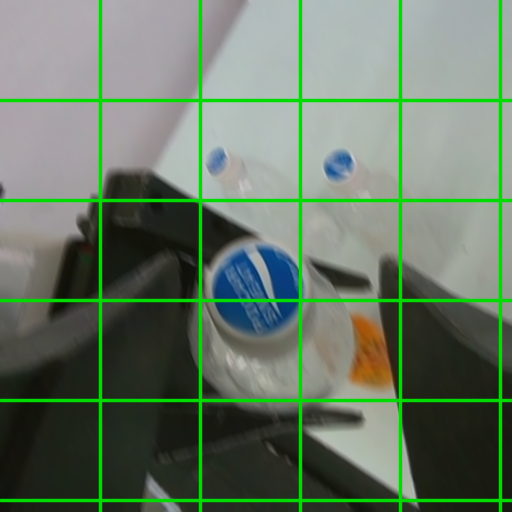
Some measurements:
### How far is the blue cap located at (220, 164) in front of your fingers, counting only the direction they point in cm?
24.8

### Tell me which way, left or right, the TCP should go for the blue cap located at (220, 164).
left

